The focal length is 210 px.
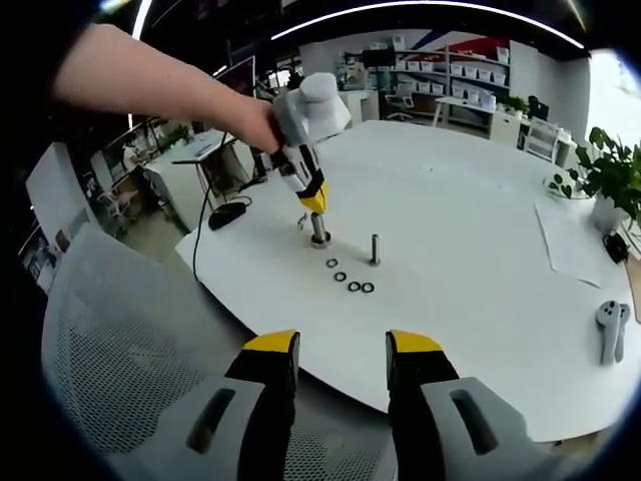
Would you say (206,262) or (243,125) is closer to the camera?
(243,125)

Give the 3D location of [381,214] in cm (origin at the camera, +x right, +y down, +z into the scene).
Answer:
(9.8, -5.1, 43.2)

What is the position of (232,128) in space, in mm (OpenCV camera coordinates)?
(-120, -131, 204)

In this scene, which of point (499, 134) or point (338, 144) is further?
point (499, 134)

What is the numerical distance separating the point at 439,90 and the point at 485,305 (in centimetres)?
567.3

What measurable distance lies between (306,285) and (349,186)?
0.304m

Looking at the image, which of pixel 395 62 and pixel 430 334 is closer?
pixel 430 334

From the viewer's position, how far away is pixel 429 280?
300 mm

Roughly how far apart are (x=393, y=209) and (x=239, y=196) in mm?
451

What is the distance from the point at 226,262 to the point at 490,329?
482 mm

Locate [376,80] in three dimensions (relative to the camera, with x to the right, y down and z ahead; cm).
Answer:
(85.0, -321.7, 333.1)

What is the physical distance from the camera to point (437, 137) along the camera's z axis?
2.619ft

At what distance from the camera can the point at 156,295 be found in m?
0.345

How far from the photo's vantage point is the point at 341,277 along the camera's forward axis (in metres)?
0.332

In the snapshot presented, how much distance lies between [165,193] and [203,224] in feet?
6.361

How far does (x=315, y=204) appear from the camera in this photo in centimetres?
30.8

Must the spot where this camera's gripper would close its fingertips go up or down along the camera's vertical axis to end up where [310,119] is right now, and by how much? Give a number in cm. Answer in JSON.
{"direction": "up", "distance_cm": 18.4}

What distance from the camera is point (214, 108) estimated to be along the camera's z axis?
0.173 metres

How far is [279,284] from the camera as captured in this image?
338mm

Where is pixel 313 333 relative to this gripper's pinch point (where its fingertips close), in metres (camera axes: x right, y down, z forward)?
(-0.039, 0.072, 0.139)

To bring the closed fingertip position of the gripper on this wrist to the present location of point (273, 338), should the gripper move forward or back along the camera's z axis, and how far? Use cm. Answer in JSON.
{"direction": "back", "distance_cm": 3.4}

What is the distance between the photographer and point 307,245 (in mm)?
397

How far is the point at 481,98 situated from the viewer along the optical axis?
2.032 m

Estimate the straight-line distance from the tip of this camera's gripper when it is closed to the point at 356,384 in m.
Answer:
0.142

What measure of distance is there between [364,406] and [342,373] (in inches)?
2.04

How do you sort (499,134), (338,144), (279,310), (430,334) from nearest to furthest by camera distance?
(430,334)
(279,310)
(338,144)
(499,134)

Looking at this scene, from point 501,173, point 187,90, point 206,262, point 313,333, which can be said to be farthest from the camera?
point 501,173
